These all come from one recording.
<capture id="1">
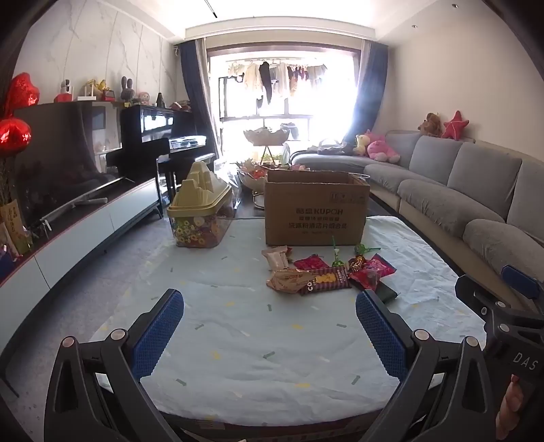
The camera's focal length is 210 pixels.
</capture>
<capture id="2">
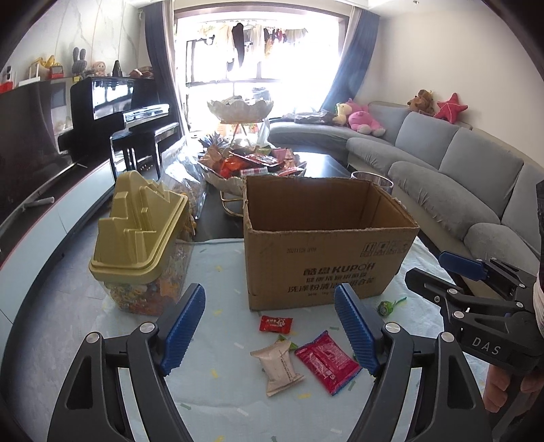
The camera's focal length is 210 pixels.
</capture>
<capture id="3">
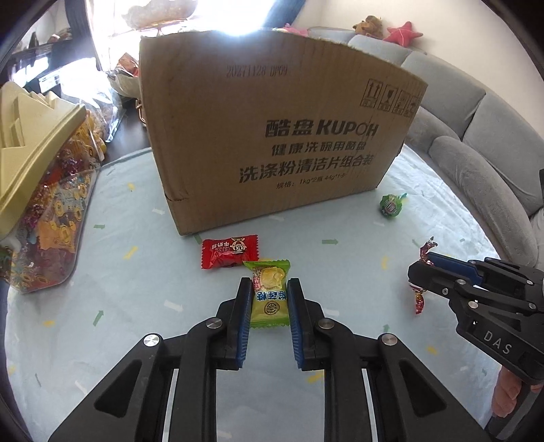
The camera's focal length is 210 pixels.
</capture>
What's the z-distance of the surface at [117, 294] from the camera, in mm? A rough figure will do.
126 millimeters
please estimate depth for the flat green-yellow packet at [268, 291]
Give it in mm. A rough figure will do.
109 millimeters
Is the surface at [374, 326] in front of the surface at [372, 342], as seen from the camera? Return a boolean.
false
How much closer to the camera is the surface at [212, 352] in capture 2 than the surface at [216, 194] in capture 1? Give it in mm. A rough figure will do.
257 millimeters
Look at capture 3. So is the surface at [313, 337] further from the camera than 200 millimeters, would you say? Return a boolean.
false
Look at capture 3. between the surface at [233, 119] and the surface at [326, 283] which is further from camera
the surface at [326, 283]
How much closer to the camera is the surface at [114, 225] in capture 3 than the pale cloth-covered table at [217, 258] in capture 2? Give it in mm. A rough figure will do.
220 millimeters
